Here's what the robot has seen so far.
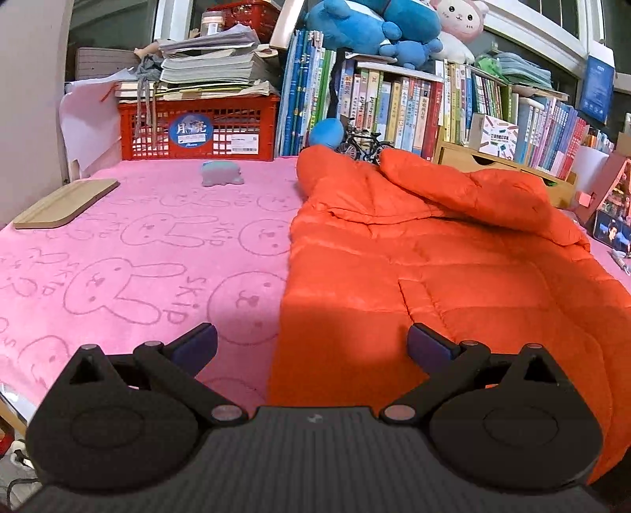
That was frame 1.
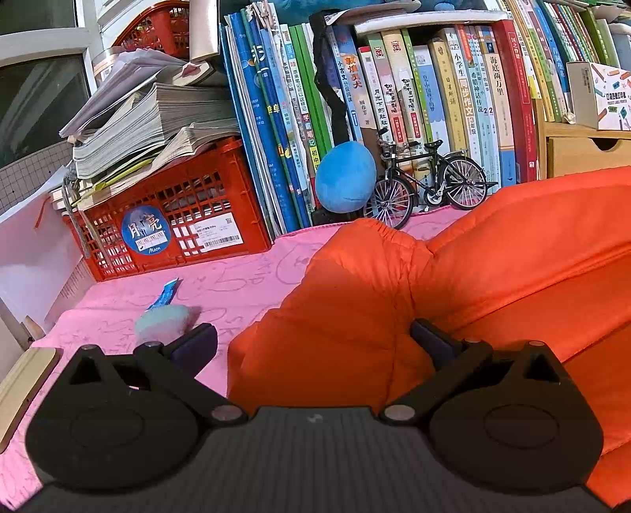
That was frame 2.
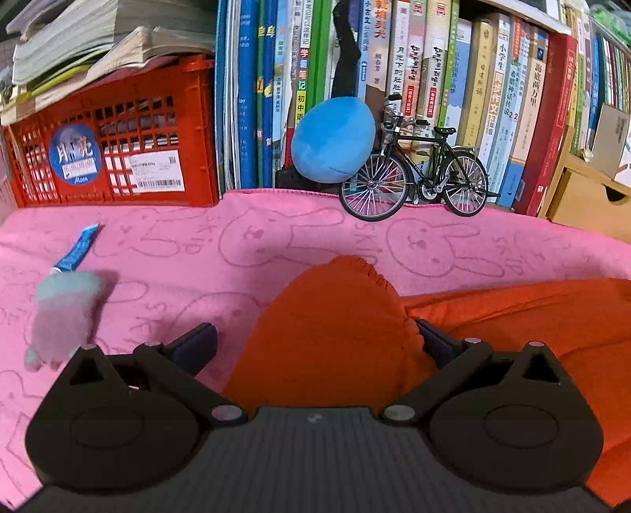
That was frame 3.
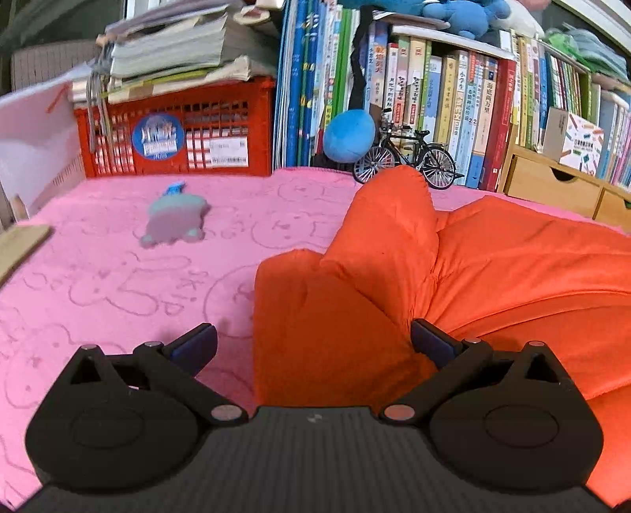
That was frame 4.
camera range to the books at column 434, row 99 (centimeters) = 37.6
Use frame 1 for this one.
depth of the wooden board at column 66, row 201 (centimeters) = 31.3
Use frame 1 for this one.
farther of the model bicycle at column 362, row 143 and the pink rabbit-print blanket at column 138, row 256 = model bicycle
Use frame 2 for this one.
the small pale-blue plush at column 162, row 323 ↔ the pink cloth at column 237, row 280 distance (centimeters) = 9.7
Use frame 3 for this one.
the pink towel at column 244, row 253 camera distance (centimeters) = 21.0
